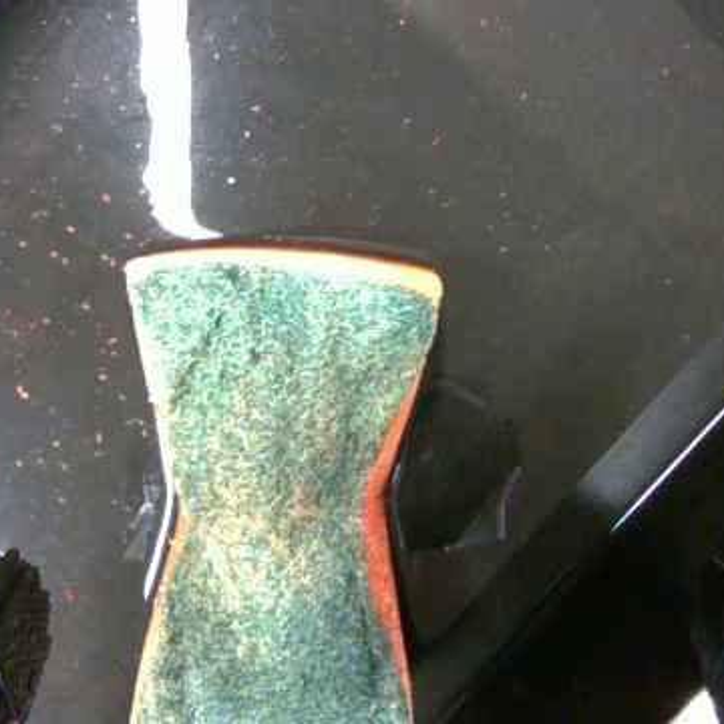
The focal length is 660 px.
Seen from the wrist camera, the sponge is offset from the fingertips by 2cm to the left.
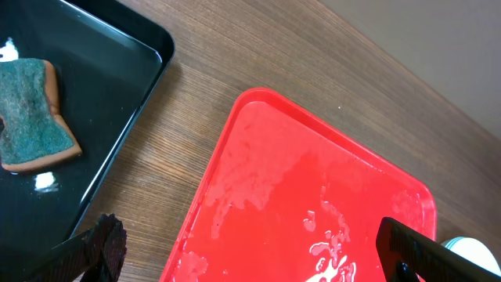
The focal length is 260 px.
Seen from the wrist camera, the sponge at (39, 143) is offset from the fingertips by 18cm to the left.
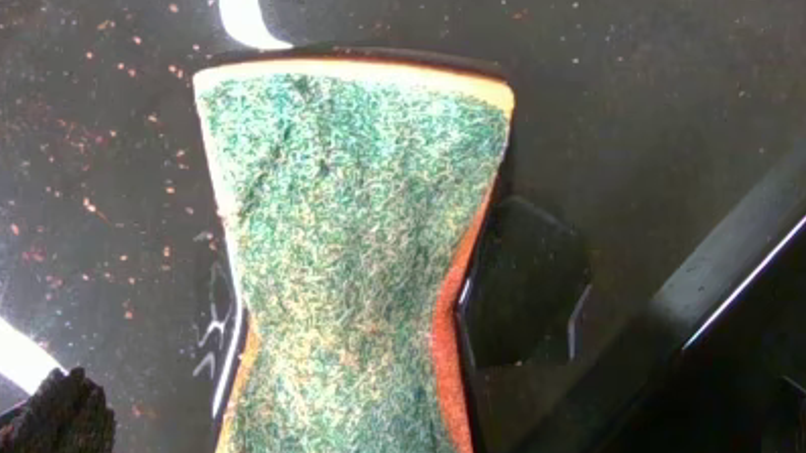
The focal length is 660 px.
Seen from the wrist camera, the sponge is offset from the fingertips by 2cm to the left.
